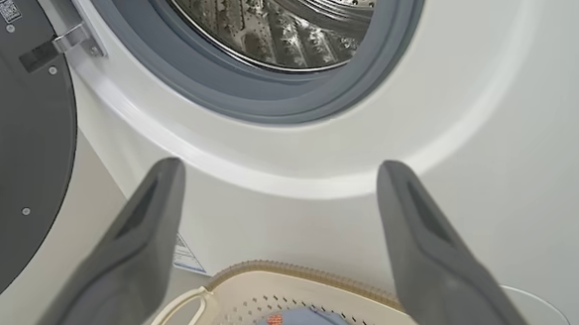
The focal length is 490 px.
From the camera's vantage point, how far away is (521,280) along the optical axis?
0.432 meters

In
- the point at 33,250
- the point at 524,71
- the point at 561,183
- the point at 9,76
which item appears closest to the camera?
the point at 524,71

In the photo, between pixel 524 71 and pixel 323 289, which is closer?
pixel 524 71

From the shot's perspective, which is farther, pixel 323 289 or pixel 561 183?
pixel 323 289

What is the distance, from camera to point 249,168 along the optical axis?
1.699 ft

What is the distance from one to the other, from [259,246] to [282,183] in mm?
125

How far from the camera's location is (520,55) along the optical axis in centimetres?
29.8

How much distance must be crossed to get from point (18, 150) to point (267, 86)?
0.249 metres

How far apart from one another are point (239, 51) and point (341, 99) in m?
0.168

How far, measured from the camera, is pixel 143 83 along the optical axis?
0.502 m

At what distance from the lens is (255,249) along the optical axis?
1.979ft

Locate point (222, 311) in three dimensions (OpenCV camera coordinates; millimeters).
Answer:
(-75, 162, 555)

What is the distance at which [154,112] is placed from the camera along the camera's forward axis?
0.523 m

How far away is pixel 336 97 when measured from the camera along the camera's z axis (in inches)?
15.91

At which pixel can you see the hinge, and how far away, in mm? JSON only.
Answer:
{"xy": [43, 0], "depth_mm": 439}

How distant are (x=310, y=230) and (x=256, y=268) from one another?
0.077 meters

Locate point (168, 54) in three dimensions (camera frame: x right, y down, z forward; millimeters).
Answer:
(-121, -105, 466)

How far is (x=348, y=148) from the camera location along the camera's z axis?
17.36 inches
